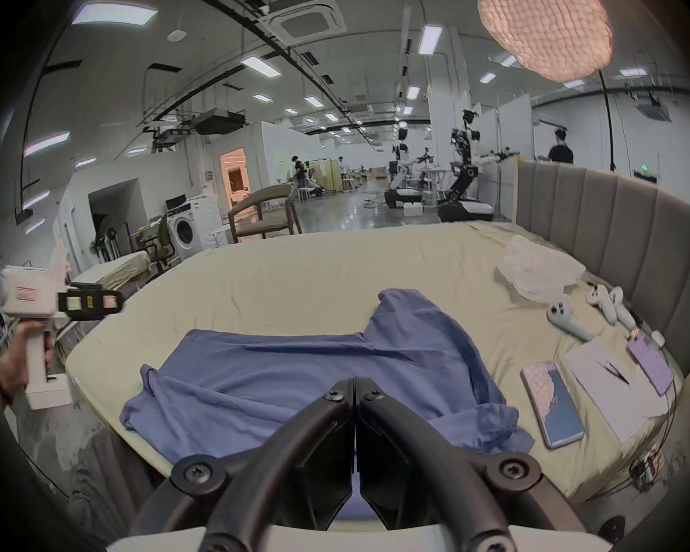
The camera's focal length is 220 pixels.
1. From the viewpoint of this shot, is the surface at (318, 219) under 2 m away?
nope
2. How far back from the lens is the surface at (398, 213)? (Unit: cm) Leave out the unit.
369.1
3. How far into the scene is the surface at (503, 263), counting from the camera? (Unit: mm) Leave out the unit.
520
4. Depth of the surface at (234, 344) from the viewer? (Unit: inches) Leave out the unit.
16.9
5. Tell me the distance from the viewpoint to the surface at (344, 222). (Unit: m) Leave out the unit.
3.574
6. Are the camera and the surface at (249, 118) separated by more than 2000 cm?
nope
